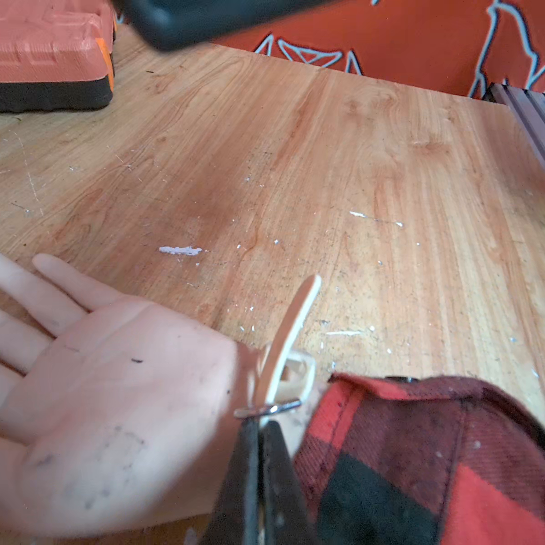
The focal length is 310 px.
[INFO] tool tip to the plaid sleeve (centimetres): 5.3
